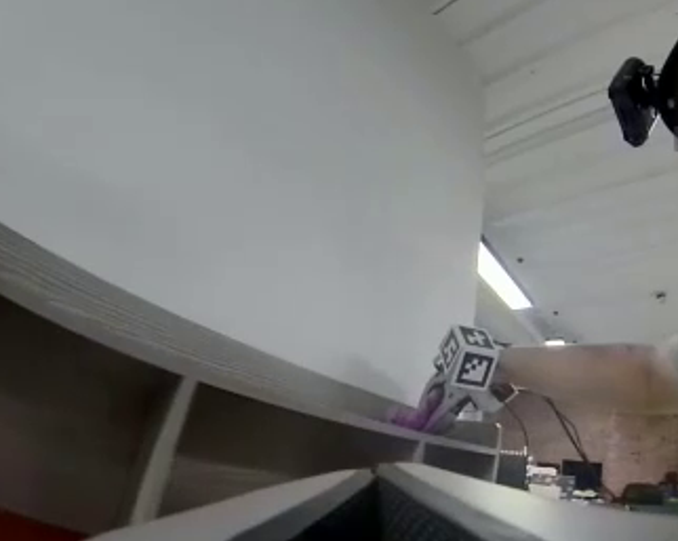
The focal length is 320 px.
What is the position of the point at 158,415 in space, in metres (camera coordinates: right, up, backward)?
(-0.164, -0.126, -0.246)

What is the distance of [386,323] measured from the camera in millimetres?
590

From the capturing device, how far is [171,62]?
0.418 metres

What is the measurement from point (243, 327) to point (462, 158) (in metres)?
0.897

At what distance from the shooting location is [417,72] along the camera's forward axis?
920 millimetres

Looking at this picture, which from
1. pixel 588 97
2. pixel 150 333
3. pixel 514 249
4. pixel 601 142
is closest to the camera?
pixel 150 333

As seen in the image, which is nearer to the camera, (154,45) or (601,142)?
(154,45)

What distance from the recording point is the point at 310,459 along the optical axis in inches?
16.26

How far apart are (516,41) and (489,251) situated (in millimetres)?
1170

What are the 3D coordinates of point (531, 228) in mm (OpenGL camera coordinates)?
(1451, 351, -2192)

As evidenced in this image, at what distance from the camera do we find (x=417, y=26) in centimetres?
103.0

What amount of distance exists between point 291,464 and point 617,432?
224.41 inches

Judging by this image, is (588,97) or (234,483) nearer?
(234,483)

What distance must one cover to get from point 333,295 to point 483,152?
3.156 feet

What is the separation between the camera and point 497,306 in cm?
328.1

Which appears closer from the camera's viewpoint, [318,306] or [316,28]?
[318,306]

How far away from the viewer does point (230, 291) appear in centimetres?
41.1

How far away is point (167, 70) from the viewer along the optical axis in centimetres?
41.2

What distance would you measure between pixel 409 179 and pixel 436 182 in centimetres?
13.1

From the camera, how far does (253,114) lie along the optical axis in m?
0.496

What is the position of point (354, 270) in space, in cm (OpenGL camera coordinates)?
(2.8, 0.0, -56.8)

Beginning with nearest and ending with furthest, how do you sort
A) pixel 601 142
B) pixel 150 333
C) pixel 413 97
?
1. pixel 150 333
2. pixel 413 97
3. pixel 601 142

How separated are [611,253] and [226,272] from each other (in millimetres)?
2863
